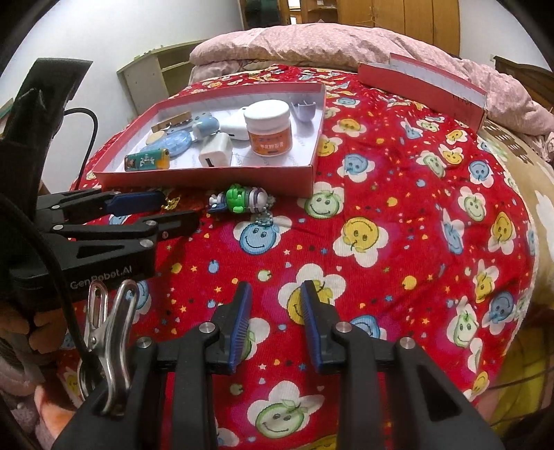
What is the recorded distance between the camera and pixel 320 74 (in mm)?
417

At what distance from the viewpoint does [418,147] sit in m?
0.172

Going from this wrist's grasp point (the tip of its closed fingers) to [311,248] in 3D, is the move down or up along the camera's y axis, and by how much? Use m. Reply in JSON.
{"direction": "up", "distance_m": 0.026}

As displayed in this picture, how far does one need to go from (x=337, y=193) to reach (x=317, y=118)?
0.397ft

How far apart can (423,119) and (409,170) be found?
153 millimetres

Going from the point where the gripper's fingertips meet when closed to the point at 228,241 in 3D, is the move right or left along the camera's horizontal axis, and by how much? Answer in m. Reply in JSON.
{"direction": "left", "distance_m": 0.036}

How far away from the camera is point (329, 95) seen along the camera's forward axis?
0.908 ft

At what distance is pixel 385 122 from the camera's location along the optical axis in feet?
0.628

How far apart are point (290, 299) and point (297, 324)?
0.62 inches

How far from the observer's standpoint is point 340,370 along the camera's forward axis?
0.064m

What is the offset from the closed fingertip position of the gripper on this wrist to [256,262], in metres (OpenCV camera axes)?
(-0.015, -0.017, 0.010)

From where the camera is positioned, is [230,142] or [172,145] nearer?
[230,142]

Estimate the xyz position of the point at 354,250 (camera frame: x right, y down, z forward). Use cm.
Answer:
(5.1, 1.1, 13.3)

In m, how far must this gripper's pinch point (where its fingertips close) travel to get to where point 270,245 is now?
0.032

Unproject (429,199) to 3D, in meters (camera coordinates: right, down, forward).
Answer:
(0.114, -0.025, 0.129)

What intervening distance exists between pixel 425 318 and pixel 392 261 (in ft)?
0.139

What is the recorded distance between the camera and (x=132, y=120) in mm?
1160

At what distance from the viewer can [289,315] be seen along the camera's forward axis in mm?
119

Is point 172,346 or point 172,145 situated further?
point 172,145

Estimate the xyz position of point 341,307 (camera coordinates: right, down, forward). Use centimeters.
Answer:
(3.7, 4.3, 11.5)

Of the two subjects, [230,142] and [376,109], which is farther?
[376,109]

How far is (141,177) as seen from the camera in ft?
0.576

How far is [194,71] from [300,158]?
3.072 feet

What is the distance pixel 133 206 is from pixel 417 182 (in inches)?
9.33

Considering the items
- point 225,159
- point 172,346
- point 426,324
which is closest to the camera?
point 172,346

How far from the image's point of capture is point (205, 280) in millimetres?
136

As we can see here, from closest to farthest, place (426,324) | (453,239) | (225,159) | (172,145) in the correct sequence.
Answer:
(426,324) < (453,239) < (225,159) < (172,145)
